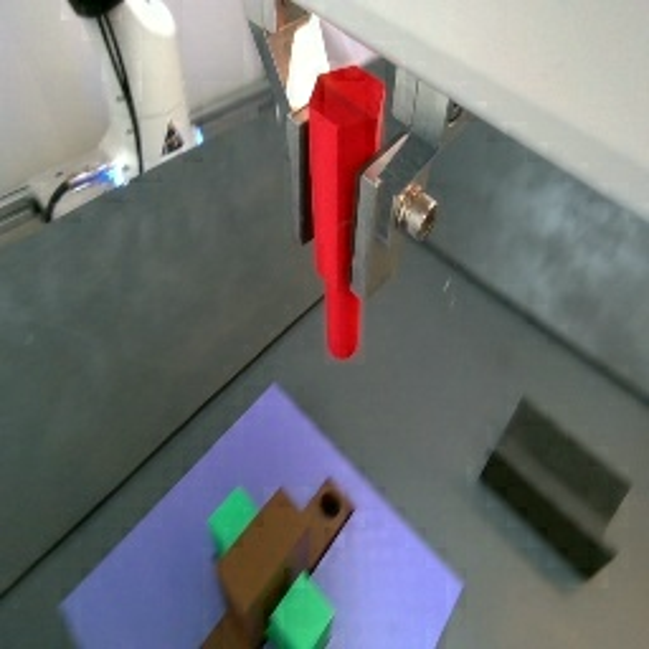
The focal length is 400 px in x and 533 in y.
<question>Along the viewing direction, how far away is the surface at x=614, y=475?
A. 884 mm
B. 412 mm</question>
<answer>B</answer>
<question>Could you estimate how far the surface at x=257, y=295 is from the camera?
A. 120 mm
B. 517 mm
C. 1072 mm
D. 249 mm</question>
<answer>B</answer>
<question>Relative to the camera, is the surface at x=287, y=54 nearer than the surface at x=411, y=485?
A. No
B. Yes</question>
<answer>B</answer>
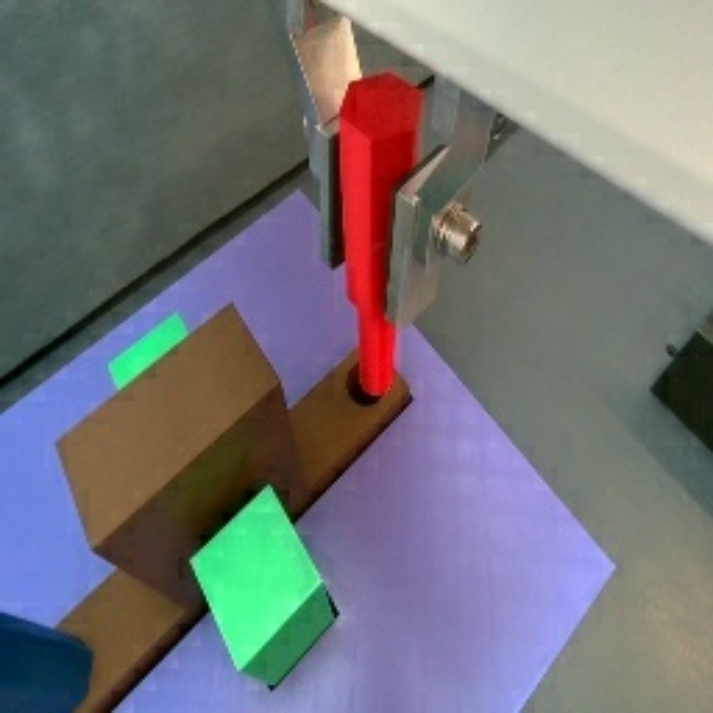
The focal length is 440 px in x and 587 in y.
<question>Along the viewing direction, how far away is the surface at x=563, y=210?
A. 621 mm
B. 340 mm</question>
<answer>B</answer>
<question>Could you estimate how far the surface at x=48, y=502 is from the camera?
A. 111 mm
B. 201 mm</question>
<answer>B</answer>
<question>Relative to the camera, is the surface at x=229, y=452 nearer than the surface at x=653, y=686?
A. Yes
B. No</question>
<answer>A</answer>
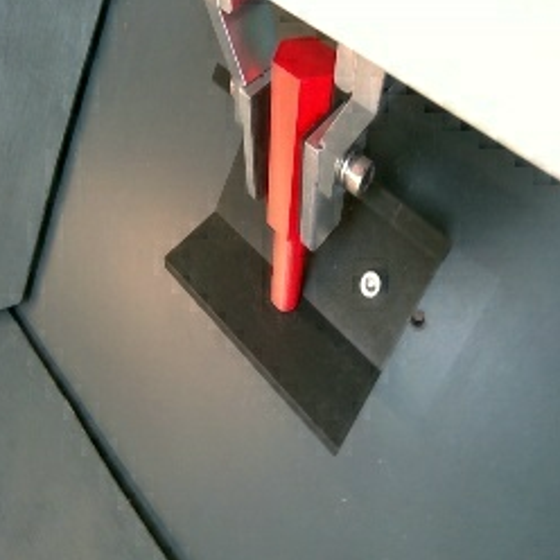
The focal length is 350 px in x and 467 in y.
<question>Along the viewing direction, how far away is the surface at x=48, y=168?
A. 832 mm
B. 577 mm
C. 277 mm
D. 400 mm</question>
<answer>C</answer>
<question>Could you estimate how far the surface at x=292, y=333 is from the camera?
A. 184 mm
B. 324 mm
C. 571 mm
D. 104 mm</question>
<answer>A</answer>
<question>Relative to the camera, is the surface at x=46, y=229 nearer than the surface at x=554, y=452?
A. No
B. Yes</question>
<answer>A</answer>
